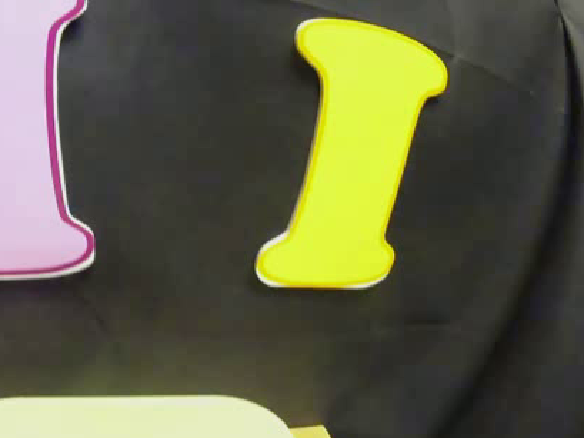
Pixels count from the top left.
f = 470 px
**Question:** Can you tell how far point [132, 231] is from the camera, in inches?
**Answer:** 14.7 in

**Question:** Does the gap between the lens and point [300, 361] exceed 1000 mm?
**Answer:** No

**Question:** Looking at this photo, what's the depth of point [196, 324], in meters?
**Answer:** 0.437 m

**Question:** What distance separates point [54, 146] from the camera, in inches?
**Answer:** 12.5 in

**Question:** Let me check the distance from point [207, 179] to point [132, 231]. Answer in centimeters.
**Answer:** 8.2 cm

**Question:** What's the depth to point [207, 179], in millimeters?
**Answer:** 383 mm

